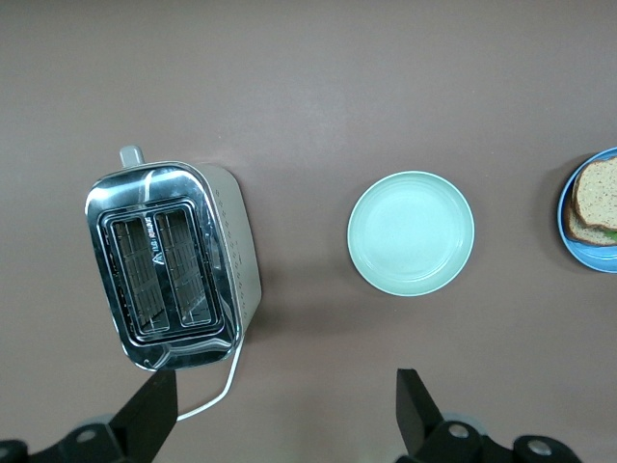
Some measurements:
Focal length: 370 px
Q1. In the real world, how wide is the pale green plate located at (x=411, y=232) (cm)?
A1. 20.0 centimetres.

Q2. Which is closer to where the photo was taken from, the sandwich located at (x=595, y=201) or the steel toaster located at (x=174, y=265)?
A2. The steel toaster.

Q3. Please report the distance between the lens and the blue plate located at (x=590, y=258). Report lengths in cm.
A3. 59.6 centimetres.

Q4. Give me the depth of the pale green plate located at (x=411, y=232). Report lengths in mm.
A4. 600 millimetres.

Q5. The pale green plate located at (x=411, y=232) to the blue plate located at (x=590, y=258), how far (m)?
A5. 0.292 metres.

